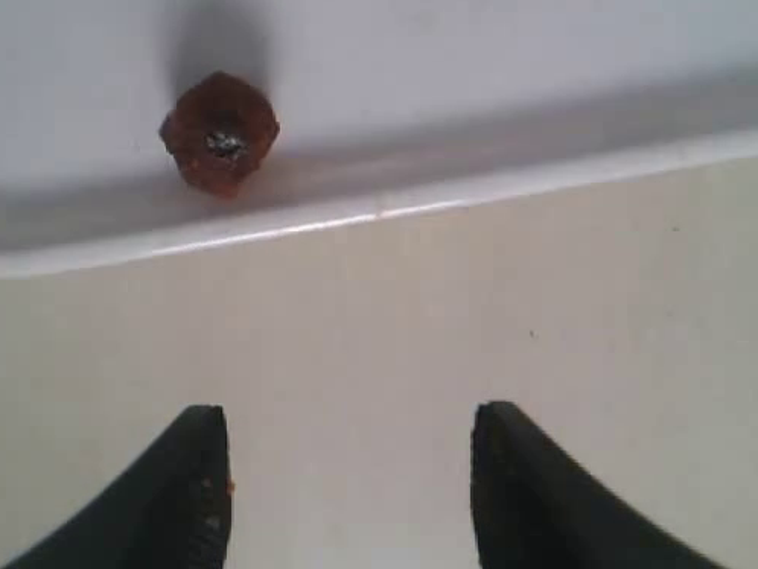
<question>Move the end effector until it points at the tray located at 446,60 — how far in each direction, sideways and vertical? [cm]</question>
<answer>2.3 centimetres right, then 5.4 centimetres up</answer>
